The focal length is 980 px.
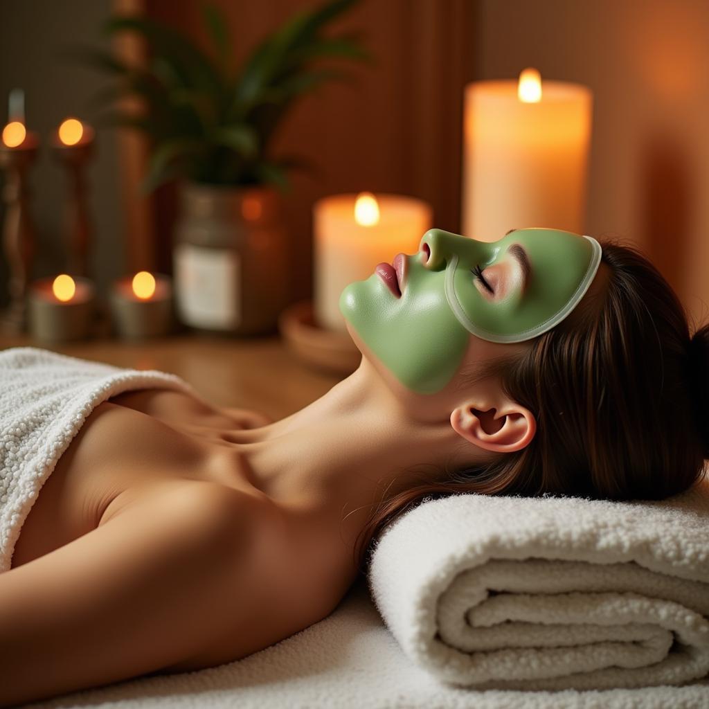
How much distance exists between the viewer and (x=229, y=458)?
85 centimetres

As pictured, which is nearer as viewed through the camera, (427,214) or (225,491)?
(225,491)

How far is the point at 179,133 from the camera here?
1534mm

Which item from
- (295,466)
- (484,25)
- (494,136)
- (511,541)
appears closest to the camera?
(511,541)

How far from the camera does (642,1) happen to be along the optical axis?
1.30 meters

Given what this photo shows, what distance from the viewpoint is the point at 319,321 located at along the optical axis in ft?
4.96

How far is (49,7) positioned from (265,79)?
0.50m

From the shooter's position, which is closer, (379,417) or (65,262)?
(379,417)

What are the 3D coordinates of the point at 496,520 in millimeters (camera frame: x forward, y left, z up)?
(704, -102, -119)

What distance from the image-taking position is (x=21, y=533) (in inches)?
31.1

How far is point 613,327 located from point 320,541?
11.5 inches

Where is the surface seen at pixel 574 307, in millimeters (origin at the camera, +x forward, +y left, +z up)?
(806, -181, 39)

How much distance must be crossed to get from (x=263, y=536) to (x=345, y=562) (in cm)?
11

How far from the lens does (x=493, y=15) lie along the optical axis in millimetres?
1668

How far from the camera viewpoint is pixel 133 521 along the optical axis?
0.71 meters

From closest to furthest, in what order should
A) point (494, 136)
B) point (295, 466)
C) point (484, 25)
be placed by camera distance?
point (295, 466), point (494, 136), point (484, 25)

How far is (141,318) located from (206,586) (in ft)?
3.02

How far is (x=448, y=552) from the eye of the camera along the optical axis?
680 millimetres

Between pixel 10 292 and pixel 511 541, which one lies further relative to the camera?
pixel 10 292

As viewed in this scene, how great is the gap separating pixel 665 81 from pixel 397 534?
787mm

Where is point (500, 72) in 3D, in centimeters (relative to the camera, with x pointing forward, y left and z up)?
(167, -25, 48)

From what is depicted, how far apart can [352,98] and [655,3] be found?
0.70 meters

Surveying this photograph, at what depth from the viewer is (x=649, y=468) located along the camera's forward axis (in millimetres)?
789
